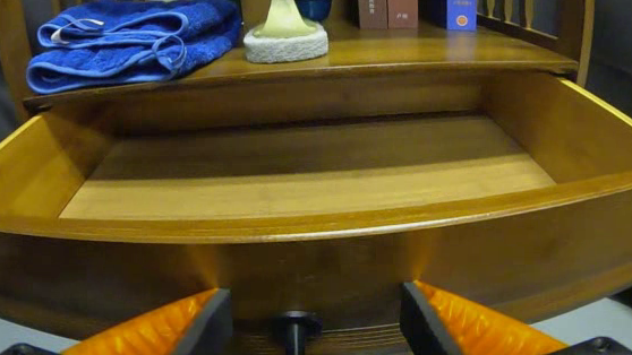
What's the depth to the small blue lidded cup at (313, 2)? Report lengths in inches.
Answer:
17.2in or so.
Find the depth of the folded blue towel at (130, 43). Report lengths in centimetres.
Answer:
I'd say 26.0cm.
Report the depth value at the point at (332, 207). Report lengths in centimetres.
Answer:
The depth is 31.3cm.
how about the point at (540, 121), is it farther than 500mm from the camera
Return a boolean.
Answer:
false
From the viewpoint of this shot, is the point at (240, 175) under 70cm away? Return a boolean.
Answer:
true
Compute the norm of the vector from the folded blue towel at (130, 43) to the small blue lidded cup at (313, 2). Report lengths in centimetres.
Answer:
27.2cm
